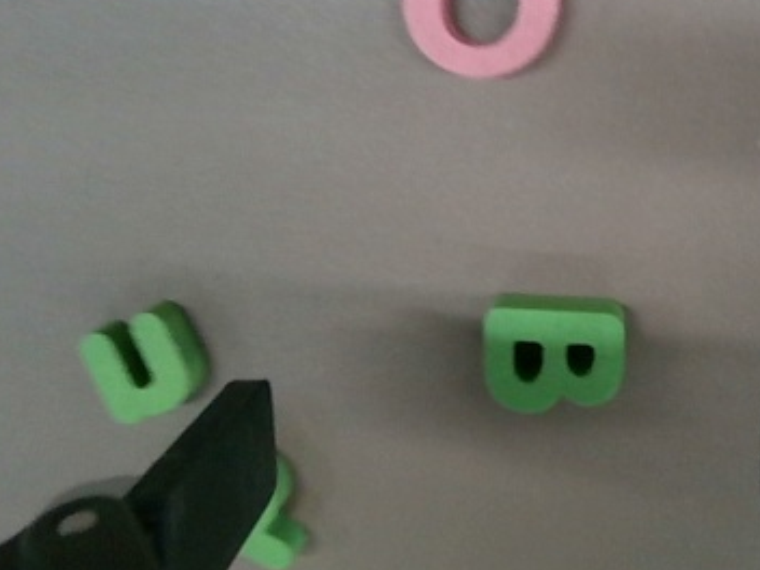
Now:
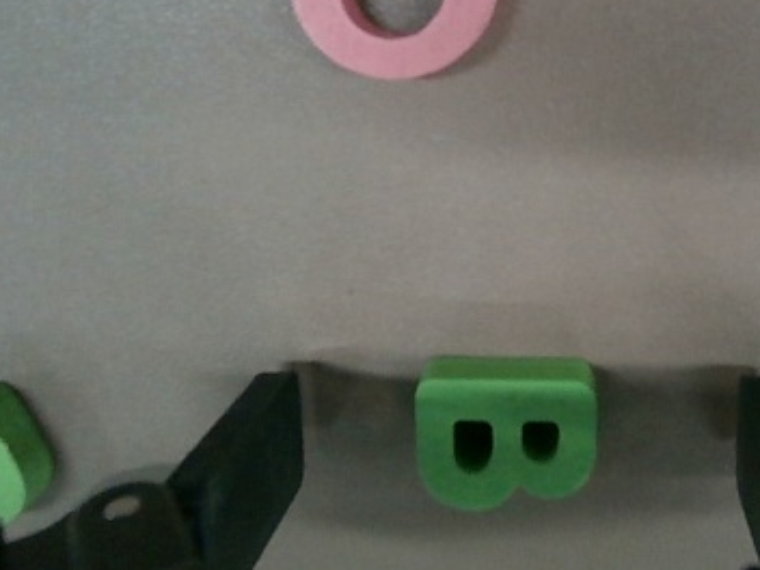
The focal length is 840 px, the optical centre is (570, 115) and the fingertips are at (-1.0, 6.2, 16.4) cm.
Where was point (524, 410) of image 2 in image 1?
[567, 335]
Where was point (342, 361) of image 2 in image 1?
[429, 293]
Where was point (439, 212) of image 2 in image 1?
[508, 181]
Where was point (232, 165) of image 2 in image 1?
[352, 140]
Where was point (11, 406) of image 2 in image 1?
[179, 319]
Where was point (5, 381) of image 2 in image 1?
[173, 300]
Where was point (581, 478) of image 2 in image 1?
[612, 391]
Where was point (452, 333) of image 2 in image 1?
[514, 275]
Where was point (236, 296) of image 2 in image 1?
[350, 241]
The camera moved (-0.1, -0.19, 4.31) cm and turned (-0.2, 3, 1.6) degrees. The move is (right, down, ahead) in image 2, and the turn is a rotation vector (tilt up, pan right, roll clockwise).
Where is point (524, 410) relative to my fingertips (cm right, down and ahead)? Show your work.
Same point in image 1: (567, 335)
Lens distortion: small
Without the rotation = (567, 335) rotated by (0.2, -3, -1.6) degrees = (529, 333)
Disparity in y = 333 - 410 = -77 px
Pixels from centre = 333 - 115 = 218 px
Depth = (focal length * move down - pixels from centre * move ahead) / disparity = (840 * (-0.19) - 218 * 4.31) / (-77) = (-159.6 - 939.58) / (-77) = -1099.18 / (-77) = 14.3 cm
Right of the camera = (x - centre x) * depth / focal length = (524 - 570) * 14.3 / 840 = -0.8 cm
Down from the camera = (y - centre y) * depth / focal length = (410 - 115) * 14.3 / 840 = 5.0 cm
From the fingertips = (right, down, depth) - fingertips = (-0.8, 5.0, 14.3) - (-1.0, 6.2, 16.4) = (0.2, -1.2, -2.1) cm
Between the fingers? maybe
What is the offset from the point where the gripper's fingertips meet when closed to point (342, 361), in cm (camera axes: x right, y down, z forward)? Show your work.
Same point in image 1: (429, 293)
Lens distortion: small
Without the rotation = (429, 293) rotated by (0.2, -3, -1.6) degrees = (389, 296)
Disparity in y = 296 - 361 = -65 px
Pixels from centre = 296 - 115 = 181 px
Depth = (focal length * move down - pixels from centre * move ahead) / disparity = (840 * (-0.19) - 181 * 4.31) / (-65) = (-159.6 - 780.11) / (-65) = -939.71 / (-65) = 14.5 cm
Right of the camera = (x - centre x) * depth / focal length = (342 - 570) * 14.5 / 840 = -3.9 cm
Down from the camera = (y - centre y) * depth / focal length = (361 - 115) * 14.5 / 840 = 4.2 cm
From the fingertips = (right, down, depth) - fingertips = (-3.9, 4.2, 14.5) - (-1.0, 6.2, 16.4) = (-2.9, -2.0, -1.9) cm
Between the fingers? no
